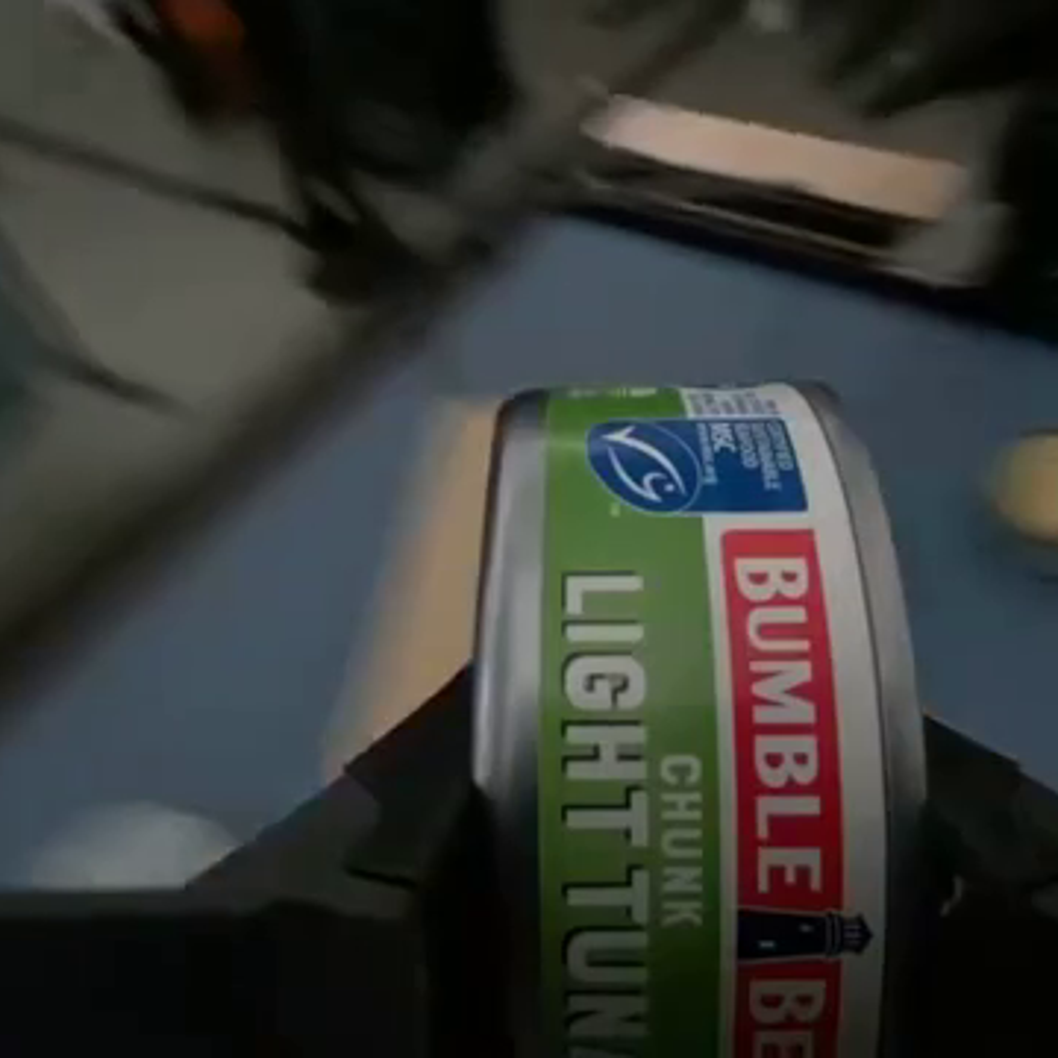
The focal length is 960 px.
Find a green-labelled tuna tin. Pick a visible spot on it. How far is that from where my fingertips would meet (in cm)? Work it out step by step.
Where the fingertips would meet: pixel (657, 705), depth ≈ 11.0 cm
Green-labelled tuna tin: pixel (700, 774), depth ≈ 7.3 cm
Ahead = object depth − fingertip depth = 7.3 − 11.0 = -3.7 cm
Right of the fingertips ≈ 0.0 cm
Down from the fingertips ≈ -0.1 cm
Distance = √(ahead² + right² + down²) = √((-3.7)² + 0.0² + (-0.1)²) = 3.7 cm
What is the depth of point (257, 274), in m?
2.406
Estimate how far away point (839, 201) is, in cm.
77.8
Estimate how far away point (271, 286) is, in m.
2.370
